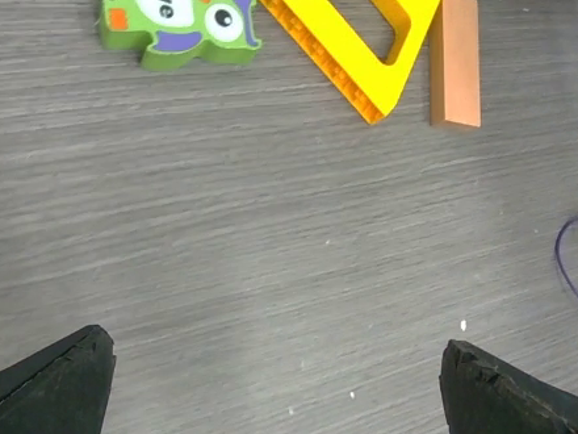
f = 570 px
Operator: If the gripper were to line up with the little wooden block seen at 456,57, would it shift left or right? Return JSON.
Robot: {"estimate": "right"}
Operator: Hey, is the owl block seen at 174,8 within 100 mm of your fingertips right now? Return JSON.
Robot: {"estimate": false}
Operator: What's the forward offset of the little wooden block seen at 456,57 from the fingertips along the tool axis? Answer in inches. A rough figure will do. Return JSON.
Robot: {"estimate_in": 9}
